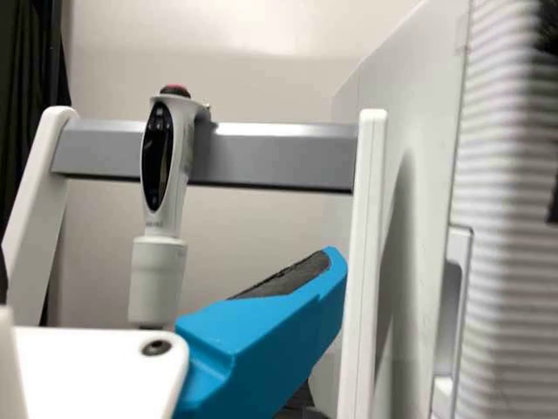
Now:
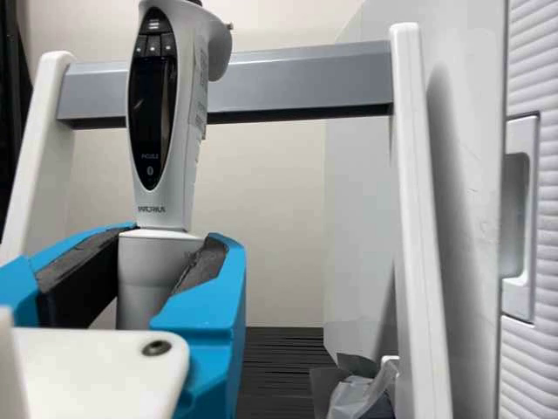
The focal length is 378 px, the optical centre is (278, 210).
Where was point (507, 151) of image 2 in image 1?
[447, 257]
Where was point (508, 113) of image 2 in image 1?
[451, 220]
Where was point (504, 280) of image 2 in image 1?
[436, 381]
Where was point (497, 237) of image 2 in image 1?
[434, 338]
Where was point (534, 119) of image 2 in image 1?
[469, 236]
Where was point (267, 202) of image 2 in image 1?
[277, 226]
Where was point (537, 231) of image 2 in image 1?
[462, 345]
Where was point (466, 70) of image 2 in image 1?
[425, 165]
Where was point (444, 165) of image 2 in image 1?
[403, 249]
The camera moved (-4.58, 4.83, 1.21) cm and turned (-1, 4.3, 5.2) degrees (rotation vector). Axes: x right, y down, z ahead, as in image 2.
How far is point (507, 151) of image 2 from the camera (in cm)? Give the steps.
Same point in image 1: (447, 257)
Lens distortion: small
Corrected for the turn = (447, 257) rotated by (1, -4.3, -5.2) degrees = (417, 235)
Disparity in x = 417 - 507 = -90 px
Pixels from centre = 417 - 278 = 139 px
Depth = (focal length * move right - pixels from centre * move ahead) / disparity = (378 * (-4.58) - 139 * 1.21) / (-90) = (-1731.24 - 168.19) / (-90) = -1899.43 / (-90) = 21.1 cm
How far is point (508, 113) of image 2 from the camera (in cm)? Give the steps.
Same point in image 1: (451, 220)
Lens distortion: small
Corrected for the turn = (451, 220) rotated by (1, -4.3, -5.2) degrees = (418, 199)
Disparity in x = 418 - 508 = -90 px
Pixels from centre = 418 - 278 = 140 px
Depth = (focal length * move right - pixels from centre * move ahead) / disparity = (378 * (-4.58) - 140 * 1.21) / (-90) = (-1731.24 - 169.4) / (-90) = -1900.64 / (-90) = 21.1 cm
